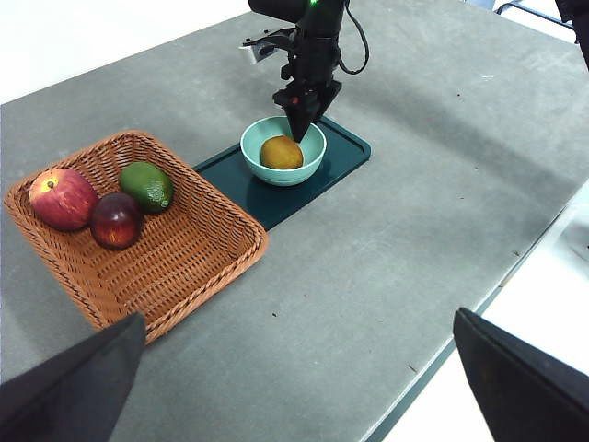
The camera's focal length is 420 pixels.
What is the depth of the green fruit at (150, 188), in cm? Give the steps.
Real span ≈ 7.4 cm
Edges: (127, 166), (168, 206)
Apparent span = sqrt((168 - 127)^2 + (206 - 166)^2) = 57 px
Depth = focal length * real span / apparent span = 420 * 7.4 / 57 = 54.5 cm
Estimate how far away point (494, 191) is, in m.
0.615
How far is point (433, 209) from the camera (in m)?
0.590
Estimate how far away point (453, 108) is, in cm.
75.0
